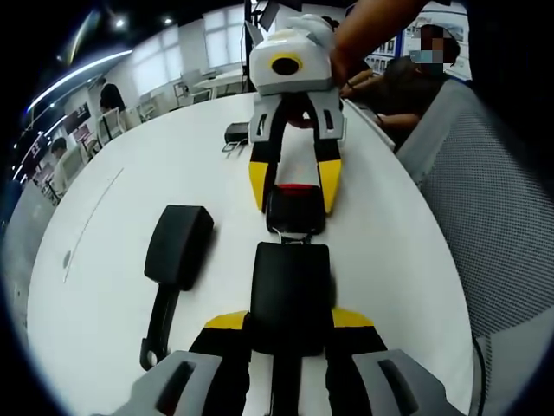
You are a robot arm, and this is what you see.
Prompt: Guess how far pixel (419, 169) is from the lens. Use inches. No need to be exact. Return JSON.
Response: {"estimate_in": 9}

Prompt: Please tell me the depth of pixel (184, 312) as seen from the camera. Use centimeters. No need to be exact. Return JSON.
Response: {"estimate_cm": 12}

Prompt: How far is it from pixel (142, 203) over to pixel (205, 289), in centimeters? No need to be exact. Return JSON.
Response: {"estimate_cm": 18}

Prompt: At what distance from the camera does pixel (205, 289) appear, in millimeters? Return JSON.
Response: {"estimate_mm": 132}

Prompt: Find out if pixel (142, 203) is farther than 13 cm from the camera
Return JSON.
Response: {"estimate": true}

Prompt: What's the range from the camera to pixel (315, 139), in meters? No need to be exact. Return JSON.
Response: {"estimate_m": 0.16}

